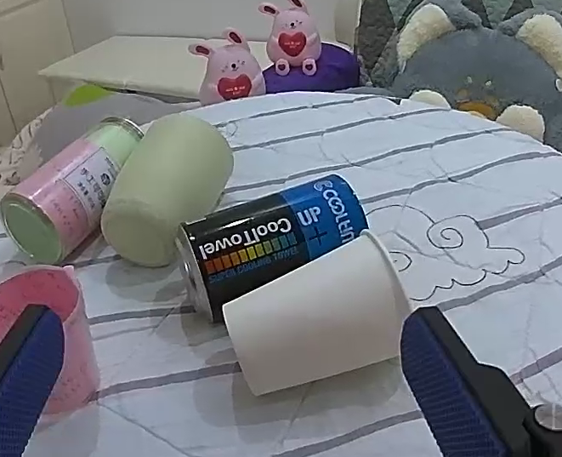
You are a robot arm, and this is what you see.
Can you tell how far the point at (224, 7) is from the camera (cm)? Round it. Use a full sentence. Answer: The point at (224, 7) appears at a camera distance of 156 centimetres.
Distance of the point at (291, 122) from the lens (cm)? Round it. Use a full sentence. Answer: From the viewpoint of this photo, the point at (291, 122) is 54 centimetres away.
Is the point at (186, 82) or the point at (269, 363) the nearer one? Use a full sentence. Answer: The nearer to the camera, of the point at (186, 82) and the point at (269, 363), is the point at (269, 363).
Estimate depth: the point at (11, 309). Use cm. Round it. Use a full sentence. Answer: As far as I can tell, the point at (11, 309) is 27 centimetres from the camera.
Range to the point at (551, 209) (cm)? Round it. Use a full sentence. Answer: Measured from the camera, the point at (551, 209) is 37 centimetres away.
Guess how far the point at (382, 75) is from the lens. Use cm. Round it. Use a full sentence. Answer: The estimated depth of the point at (382, 75) from the camera is 109 centimetres.
